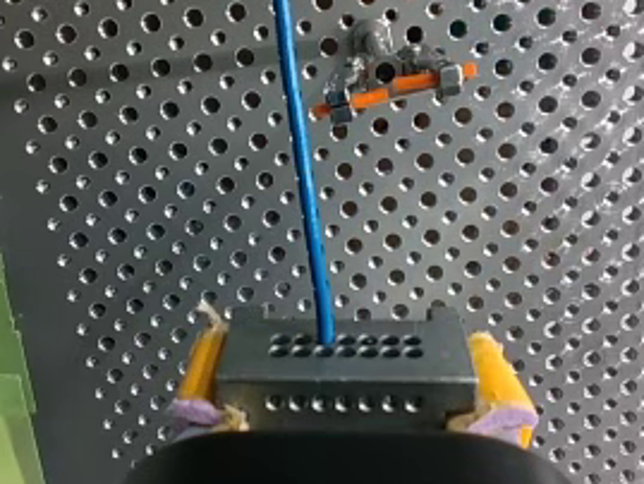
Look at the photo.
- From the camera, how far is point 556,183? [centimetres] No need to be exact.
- around 35 cm
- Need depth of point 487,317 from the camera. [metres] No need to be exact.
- around 0.38 m
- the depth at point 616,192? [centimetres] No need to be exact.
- around 35 cm
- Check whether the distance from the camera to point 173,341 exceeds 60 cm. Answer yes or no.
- no
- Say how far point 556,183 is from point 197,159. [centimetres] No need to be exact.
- around 18 cm
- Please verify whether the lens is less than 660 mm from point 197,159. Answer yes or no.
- yes
